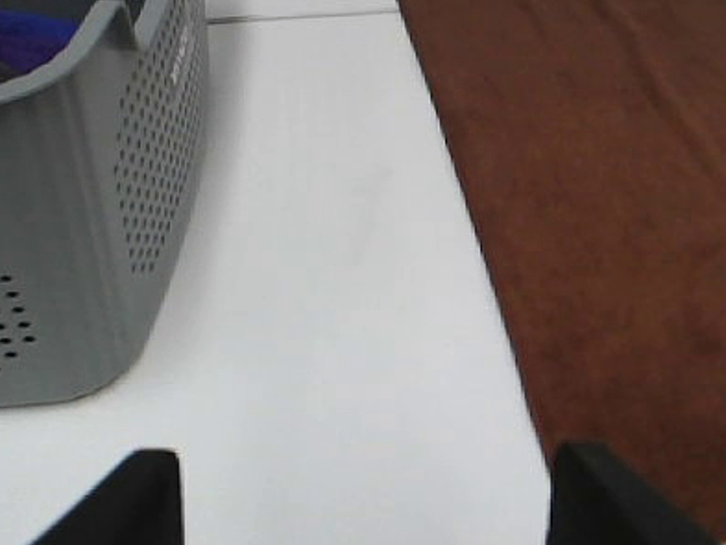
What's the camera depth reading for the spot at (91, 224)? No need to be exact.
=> 15 inches.
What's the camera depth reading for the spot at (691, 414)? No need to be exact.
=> 18 inches.
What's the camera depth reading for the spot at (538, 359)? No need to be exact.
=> 19 inches.
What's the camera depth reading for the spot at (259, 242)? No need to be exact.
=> 21 inches.
